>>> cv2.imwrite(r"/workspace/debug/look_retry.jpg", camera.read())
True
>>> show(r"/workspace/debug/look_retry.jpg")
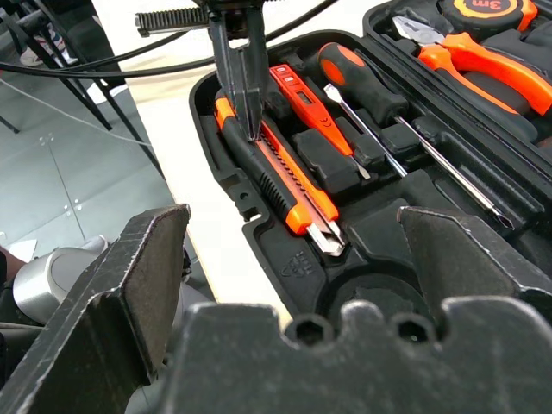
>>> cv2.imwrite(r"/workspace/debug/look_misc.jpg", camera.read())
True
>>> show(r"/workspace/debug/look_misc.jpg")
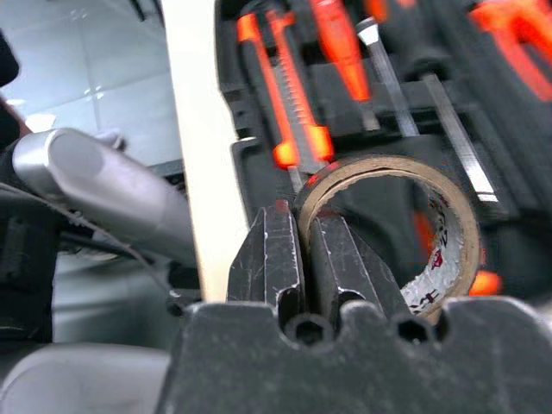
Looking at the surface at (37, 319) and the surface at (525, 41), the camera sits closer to the surface at (525, 41).
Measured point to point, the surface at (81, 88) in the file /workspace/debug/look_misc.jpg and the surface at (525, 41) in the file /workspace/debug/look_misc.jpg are 139.6 cm apart.
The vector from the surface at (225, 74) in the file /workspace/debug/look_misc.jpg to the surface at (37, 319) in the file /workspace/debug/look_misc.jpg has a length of 27.1 cm.
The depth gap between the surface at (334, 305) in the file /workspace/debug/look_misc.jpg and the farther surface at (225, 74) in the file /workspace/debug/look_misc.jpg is 13.7 cm.
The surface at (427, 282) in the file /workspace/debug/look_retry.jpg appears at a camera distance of 8.9 cm.
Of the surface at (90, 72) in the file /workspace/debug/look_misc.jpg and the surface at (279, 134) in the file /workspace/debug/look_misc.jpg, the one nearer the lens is the surface at (279, 134) in the file /workspace/debug/look_misc.jpg.
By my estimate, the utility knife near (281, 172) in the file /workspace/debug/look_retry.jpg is 19.8 cm from the camera.
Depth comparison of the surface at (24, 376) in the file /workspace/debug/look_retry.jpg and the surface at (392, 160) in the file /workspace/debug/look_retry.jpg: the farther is the surface at (392, 160) in the file /workspace/debug/look_retry.jpg.
